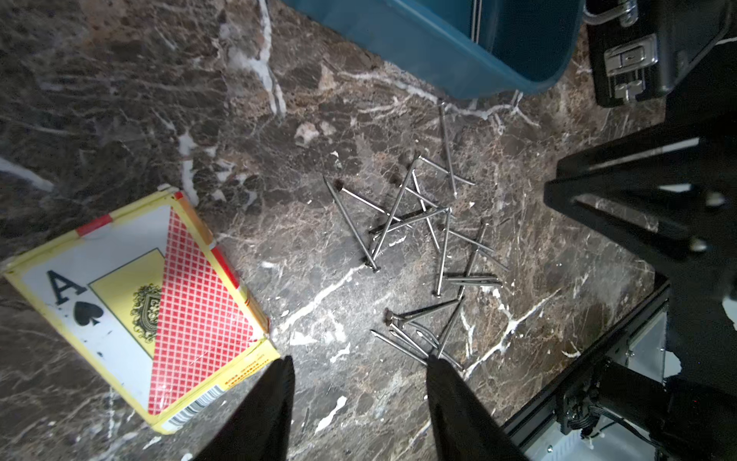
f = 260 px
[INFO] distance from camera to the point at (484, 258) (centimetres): 26.0
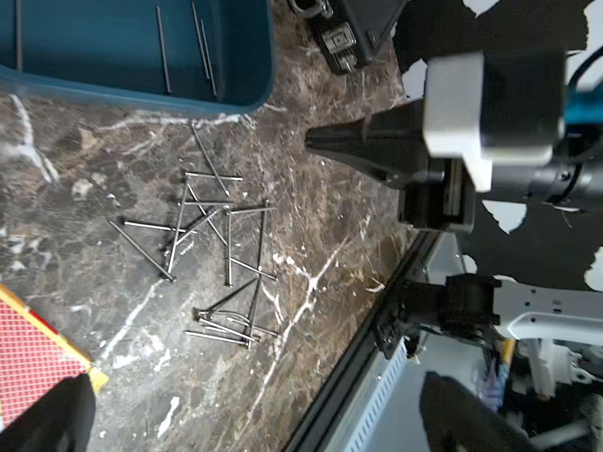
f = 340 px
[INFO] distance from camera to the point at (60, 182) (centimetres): 22.6
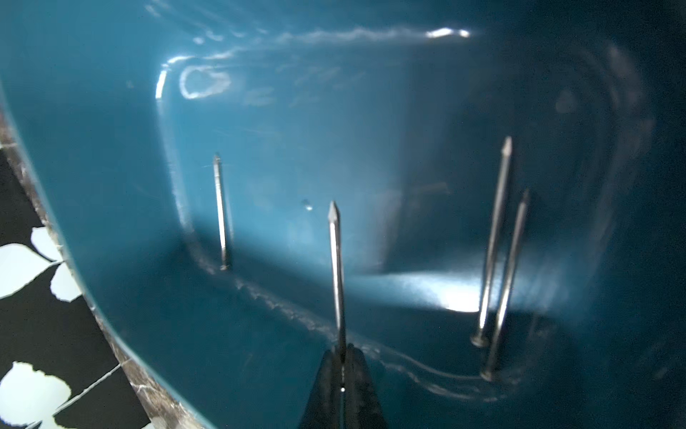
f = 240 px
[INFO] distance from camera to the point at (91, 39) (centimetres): 11.0
